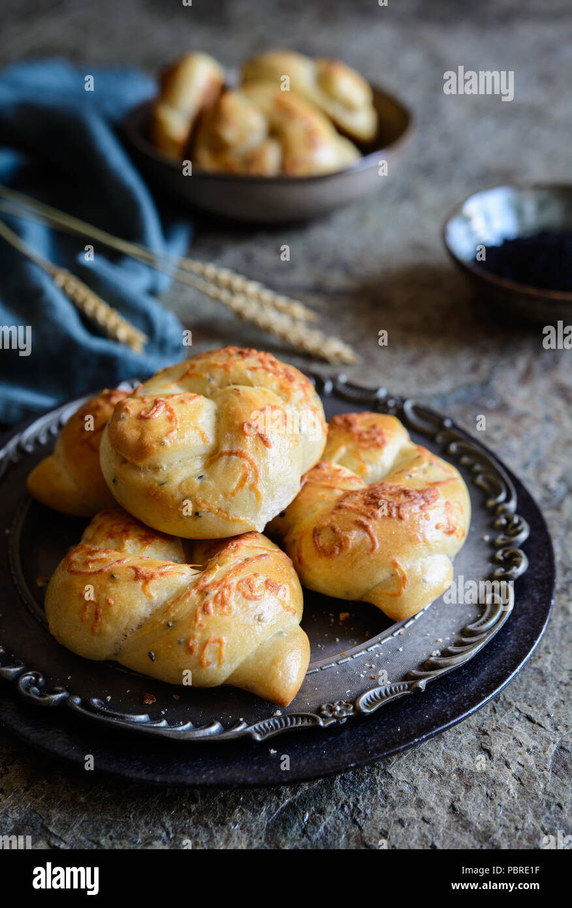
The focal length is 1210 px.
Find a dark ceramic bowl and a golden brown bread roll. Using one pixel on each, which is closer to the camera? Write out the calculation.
Dark ceramic bowl: at (275, 189), depth ≈ 68.8 cm
Golden brown bread roll: at (181, 607), depth ≈ 45.1 cm
Compare the depths: 45.1 < 68.8
Closer: golden brown bread roll
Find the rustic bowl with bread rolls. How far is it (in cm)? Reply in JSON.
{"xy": [268, 135], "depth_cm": 69.1}
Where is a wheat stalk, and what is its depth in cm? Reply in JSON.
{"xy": [281, 326], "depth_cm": 63.7}
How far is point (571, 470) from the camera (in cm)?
58.1
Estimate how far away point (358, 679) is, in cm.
46.0
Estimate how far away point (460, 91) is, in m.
0.912
